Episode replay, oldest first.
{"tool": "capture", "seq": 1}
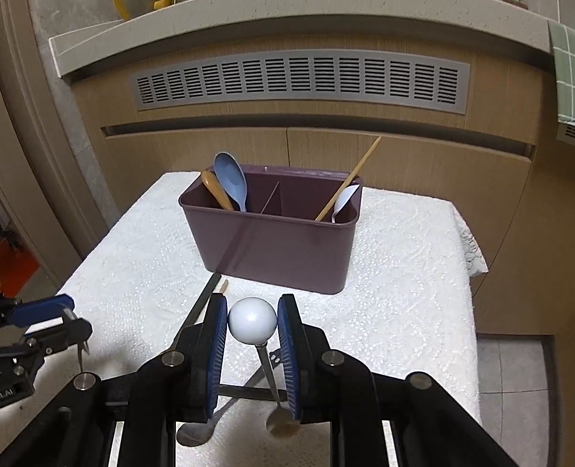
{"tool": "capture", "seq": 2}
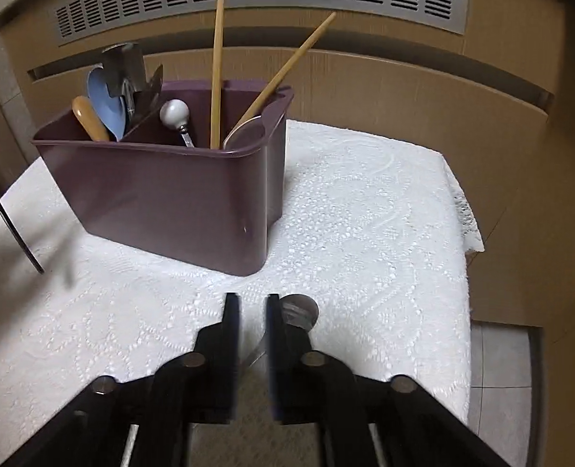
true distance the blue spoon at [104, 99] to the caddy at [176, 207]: 0.13 m
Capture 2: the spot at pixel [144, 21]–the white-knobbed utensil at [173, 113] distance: 0.25 m
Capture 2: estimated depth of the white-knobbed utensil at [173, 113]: 0.18 m
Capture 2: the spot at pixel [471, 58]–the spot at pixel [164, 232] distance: 0.36 m
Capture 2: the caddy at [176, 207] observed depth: 0.17 m
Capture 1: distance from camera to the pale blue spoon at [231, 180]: 0.34 m
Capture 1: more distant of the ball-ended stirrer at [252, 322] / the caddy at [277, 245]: the caddy
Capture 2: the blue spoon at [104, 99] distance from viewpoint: 0.19 m
